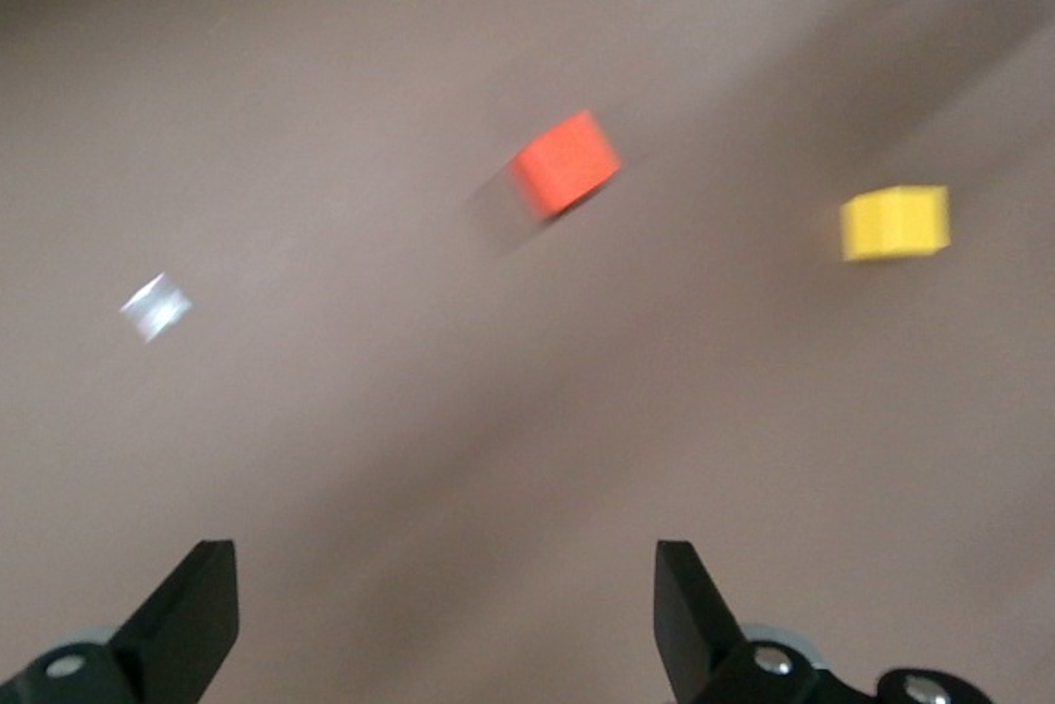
Q1. Set the gripper width for the block near [570, 160]: how wide is it? [centimeters] Answer in a sentence.
A1. I'd put it at 6.9 centimeters.

